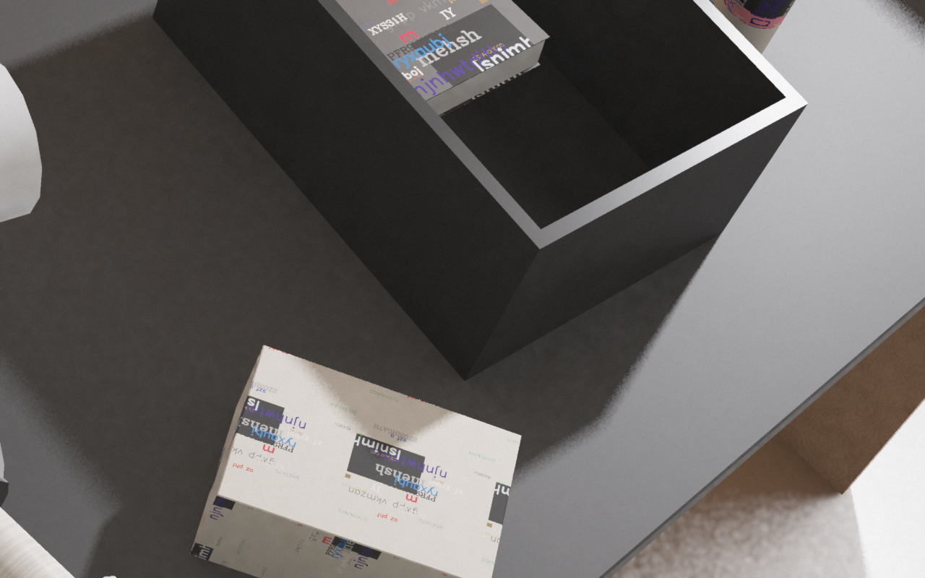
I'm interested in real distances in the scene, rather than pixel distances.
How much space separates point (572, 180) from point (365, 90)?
0.27 metres

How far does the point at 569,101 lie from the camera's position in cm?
194.4

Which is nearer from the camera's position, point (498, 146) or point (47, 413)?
point (47, 413)

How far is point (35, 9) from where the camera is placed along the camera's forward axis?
182.1 cm

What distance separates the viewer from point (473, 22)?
176.9 centimetres

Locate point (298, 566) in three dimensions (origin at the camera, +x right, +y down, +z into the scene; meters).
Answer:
(-0.111, 0.188, 1.562)

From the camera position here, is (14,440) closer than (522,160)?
Yes

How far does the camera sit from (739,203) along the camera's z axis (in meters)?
1.88

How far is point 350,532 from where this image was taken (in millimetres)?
1531

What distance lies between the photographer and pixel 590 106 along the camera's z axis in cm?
194.8

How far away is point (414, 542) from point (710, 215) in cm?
44.5

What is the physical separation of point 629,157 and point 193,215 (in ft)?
1.28

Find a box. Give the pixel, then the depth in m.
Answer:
(353, 481), 1.555 m

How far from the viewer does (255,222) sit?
1765 mm

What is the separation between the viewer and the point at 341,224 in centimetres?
177.5

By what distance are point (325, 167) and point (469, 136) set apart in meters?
0.17

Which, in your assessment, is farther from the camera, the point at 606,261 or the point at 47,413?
the point at 606,261

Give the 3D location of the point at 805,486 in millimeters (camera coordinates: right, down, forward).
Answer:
(424, 244, 2844)
